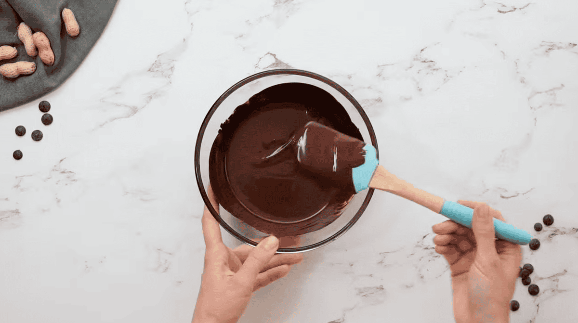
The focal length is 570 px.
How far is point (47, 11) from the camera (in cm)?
69.9
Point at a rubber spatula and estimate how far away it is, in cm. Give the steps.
Pixel: (373, 175)
Endpoints: (295, 137), (527, 242)
Span in pixels = √((527 - 295)² + (242 - 137)²) = 255 px
Actual span ≈ 26.8 cm
Distance = focal length × actual span / span in pixels = 570 × 26.8 / 255 = 59.9 cm
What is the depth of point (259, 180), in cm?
66.2
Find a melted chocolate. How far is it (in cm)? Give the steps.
Pixel: (275, 164)
Endpoints: (271, 233), (284, 83)
Span in pixels = √((284 - 271)² + (233 - 83)²) = 151 px
Actual span ≈ 17.8 cm
Distance = focal length × actual span / span in pixels = 570 × 17.8 / 151 = 67.2 cm
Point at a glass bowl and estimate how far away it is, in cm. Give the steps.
Pixel: (228, 110)
Endpoints: (248, 77), (314, 247)
Span in pixels = √((314 - 248)² + (247 - 77)²) = 182 px
Actual span ≈ 21.2 cm
Distance = focal length × actual span / span in pixels = 570 × 21.2 / 182 = 66.4 cm
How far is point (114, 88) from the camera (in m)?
0.715
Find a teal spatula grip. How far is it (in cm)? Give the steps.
Pixel: (499, 225)
Endpoints: (442, 207), (530, 239)
Span in pixels = √((530 - 442)² + (239 - 207)²) = 94 px
Actual span ≈ 9.7 cm
Distance = focal length × actual span / span in pixels = 570 × 9.7 / 94 = 58.8 cm
